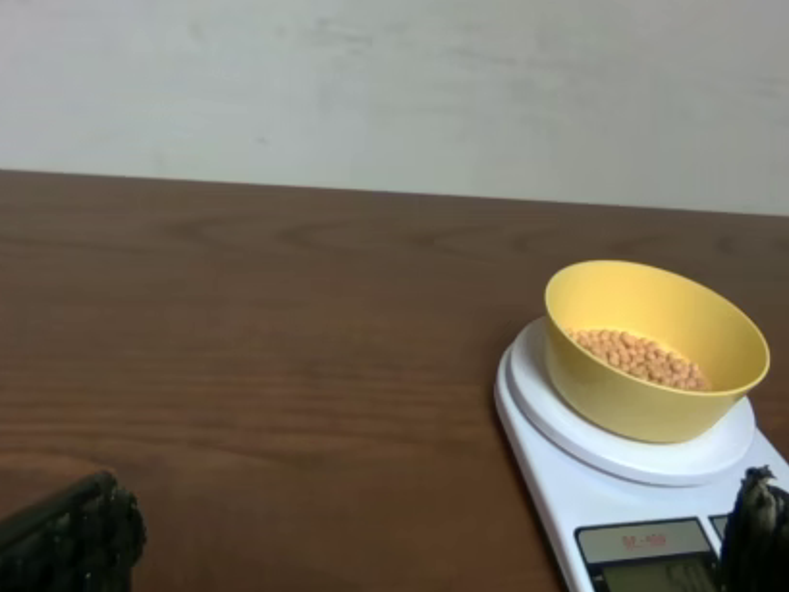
Comparing the white scale and the yellow bowl, the smaller distance from the camera belongs to the white scale.
The real-world width of the yellow bowl is close to 11.2 centimeters.
